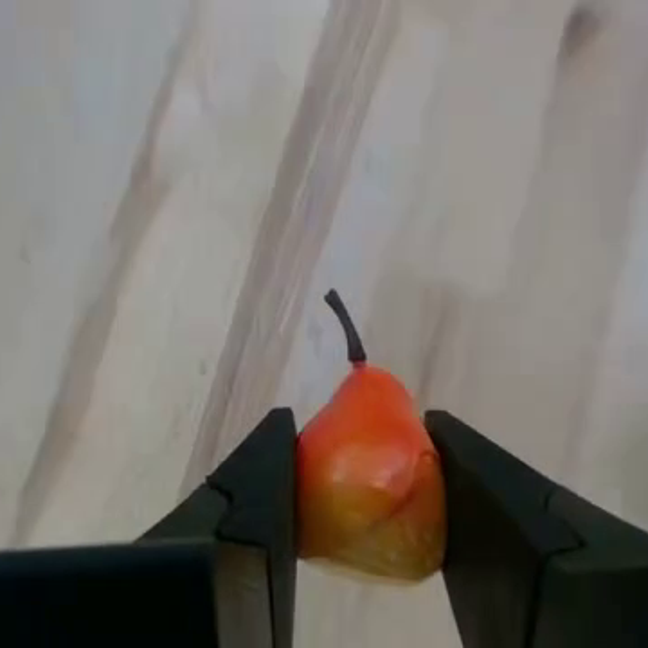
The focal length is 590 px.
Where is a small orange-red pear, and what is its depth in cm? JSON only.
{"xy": [369, 479], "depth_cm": 8.5}
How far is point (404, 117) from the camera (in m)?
0.22
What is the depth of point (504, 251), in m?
0.23
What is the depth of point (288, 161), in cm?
21.2
